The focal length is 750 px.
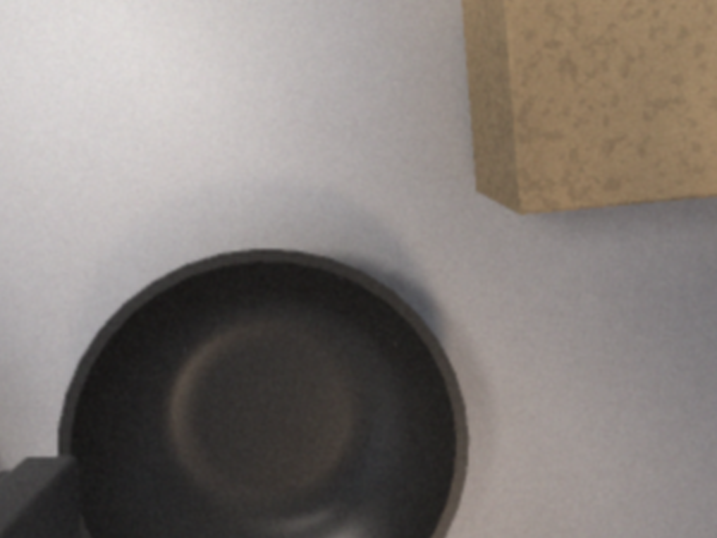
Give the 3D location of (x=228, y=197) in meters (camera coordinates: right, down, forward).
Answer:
(-0.034, -0.019, 0.197)

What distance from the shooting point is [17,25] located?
18.8cm

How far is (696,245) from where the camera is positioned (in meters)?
0.20

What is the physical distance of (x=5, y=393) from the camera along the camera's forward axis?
0.677 ft

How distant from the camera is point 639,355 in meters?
0.21

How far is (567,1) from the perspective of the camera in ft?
0.45

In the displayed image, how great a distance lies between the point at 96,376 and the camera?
0.604 ft

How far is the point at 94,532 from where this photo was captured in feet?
0.62

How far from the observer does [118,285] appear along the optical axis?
0.20 m
